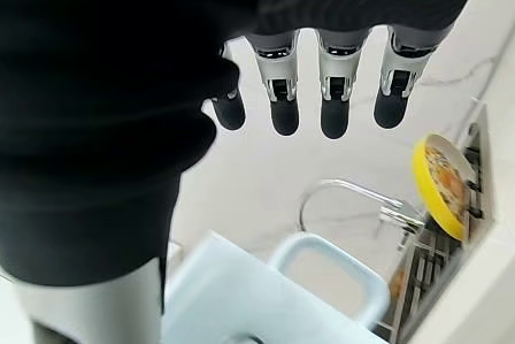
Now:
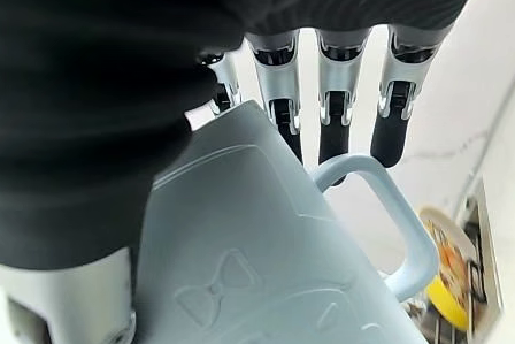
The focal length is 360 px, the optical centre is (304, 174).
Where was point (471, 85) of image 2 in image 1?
[483, 8]
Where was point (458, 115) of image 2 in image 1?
[466, 40]
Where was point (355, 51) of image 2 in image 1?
on the gripper
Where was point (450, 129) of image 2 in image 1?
[457, 55]
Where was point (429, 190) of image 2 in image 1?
[433, 116]
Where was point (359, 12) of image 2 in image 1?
on the gripper
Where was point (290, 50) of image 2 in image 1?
on the gripper
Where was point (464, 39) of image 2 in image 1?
out of view
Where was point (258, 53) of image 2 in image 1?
on the gripper
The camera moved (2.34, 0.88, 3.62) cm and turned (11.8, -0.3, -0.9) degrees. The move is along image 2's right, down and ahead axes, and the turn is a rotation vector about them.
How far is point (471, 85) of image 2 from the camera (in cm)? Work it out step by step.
Same point in image 1: (483, 8)
Lens distortion: small
Corrected for the turn = (483, 8) rotated by (-11.8, 0.3, 0.9) degrees = (475, 93)
Disparity in y = 93 - 85 = 8 px, too small to triangulate
Estimated depth ≈ 70.0 cm
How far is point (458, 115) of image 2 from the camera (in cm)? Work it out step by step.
Same point in image 1: (466, 40)
Lens distortion: small
Corrected for the turn = (466, 40) rotated by (-11.8, 0.3, 0.9) degrees = (461, 122)
Disparity in y = 122 - 115 = 7 px, too small to triangulate
Estimated depth ≈ 72.5 cm
